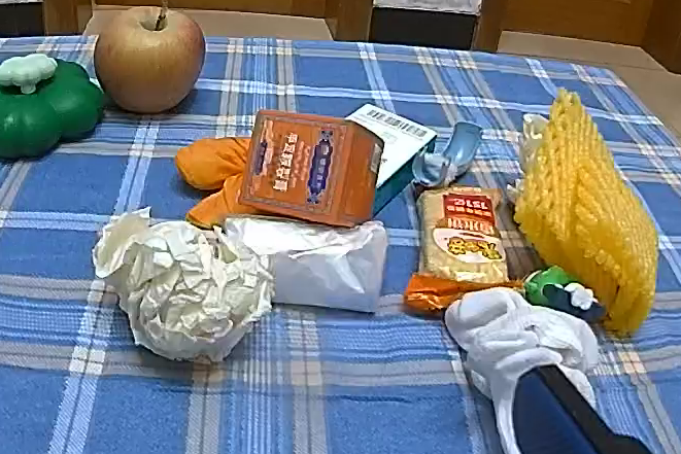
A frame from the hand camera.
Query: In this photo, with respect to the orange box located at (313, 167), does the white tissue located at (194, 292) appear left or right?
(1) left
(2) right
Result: (1)
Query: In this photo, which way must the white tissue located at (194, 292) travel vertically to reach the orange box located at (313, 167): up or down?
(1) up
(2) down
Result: (1)
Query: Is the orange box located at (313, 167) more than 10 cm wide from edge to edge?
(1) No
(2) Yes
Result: (1)
